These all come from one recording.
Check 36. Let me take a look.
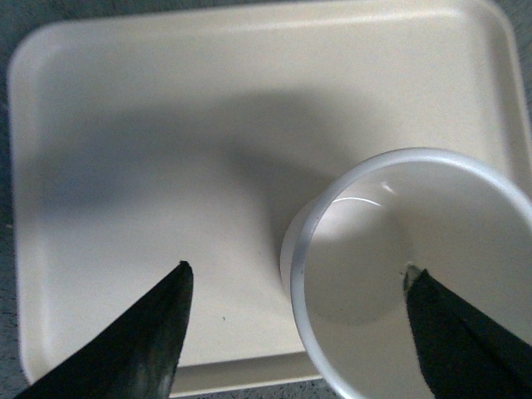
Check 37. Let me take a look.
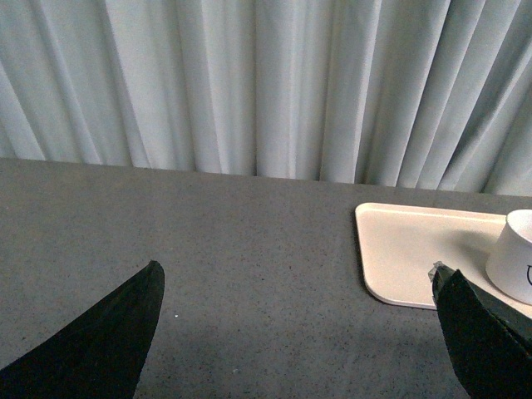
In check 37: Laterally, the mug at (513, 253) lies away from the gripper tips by 10.7 inches to the right.
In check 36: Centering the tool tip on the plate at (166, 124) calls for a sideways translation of 2.6 inches to the left.
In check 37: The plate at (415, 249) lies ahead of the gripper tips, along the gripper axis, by 12.2 inches.
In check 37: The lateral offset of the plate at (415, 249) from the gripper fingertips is 8.4 inches to the right.
